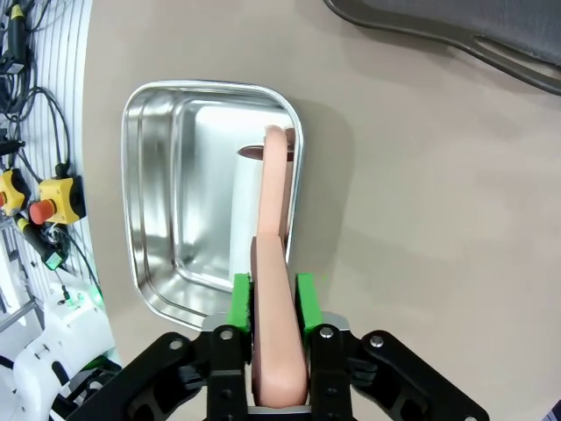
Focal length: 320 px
Operator: What's farther from the viewpoint: the spot at pixel [457, 91] or the spot at pixel [138, 242]?
Robot: spot at pixel [138, 242]
Operator: Tell me if the spot at pixel [301, 80] is beyond 10cm from the camera.
Robot: yes
Operator: Tell me how far into the scene the spot at pixel [46, 147] sits, measured from the camera. Answer in cm.
Robot: 50.6
Operator: How far does the spot at pixel [138, 242] sit from the spot at pixel [457, 91]? Answer in cm.
Robot: 26.3
